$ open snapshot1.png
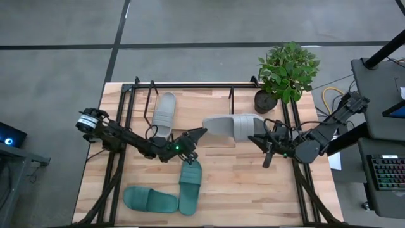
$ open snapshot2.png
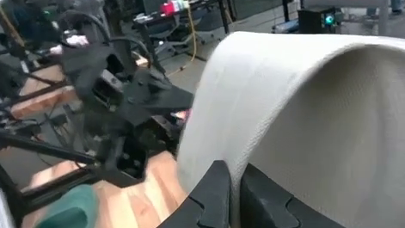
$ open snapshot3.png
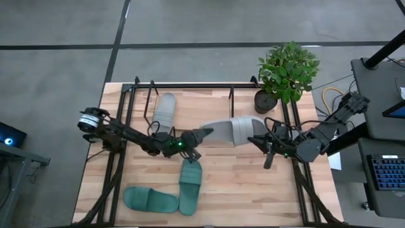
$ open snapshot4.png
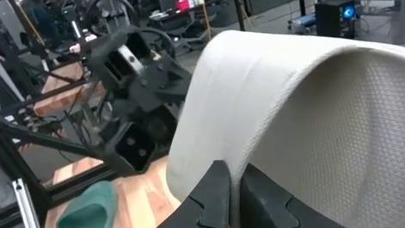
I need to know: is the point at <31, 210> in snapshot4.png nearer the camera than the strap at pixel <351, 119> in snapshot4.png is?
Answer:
no
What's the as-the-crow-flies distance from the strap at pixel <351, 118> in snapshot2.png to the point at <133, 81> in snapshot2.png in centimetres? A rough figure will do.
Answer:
Measured point to point, the strap at pixel <351, 118> in snapshot2.png and the point at <133, 81> in snapshot2.png are 21 centimetres apart.
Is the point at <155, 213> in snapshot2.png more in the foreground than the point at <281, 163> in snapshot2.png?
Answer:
no
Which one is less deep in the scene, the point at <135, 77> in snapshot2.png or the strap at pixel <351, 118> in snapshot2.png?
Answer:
Of the point at <135, 77> in snapshot2.png and the strap at pixel <351, 118> in snapshot2.png, the camera is closer to the strap at pixel <351, 118> in snapshot2.png.
